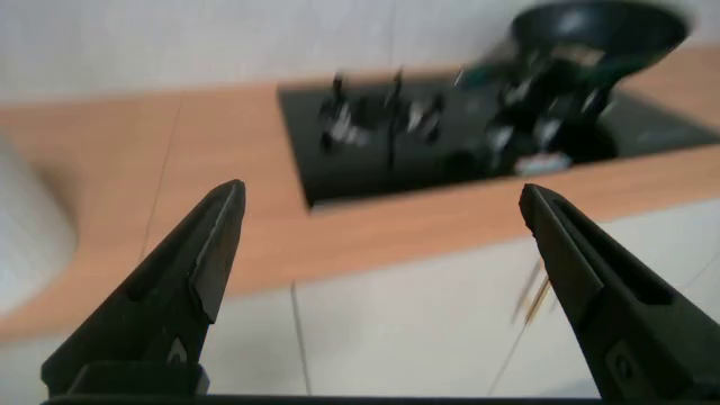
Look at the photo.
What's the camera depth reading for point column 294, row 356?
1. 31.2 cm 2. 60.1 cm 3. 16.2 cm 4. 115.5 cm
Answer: 2
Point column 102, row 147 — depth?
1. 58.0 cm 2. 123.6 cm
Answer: 1
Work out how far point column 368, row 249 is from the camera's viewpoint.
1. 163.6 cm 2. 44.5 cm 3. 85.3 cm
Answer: 2
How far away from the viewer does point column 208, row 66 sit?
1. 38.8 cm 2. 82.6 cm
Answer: 2
